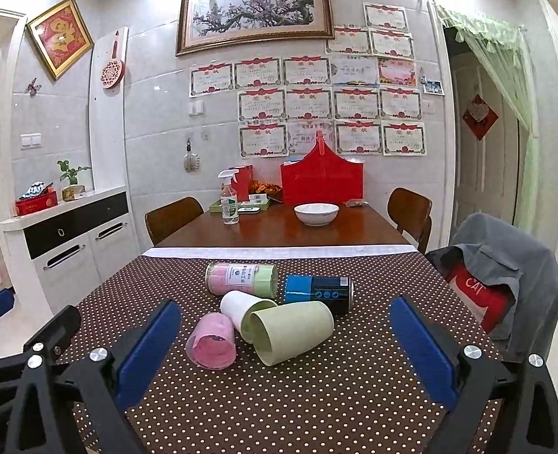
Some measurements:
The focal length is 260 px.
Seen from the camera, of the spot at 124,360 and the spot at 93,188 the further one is the spot at 93,188.
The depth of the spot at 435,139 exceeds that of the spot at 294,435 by 111 cm.
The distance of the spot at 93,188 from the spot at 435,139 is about 238 cm.
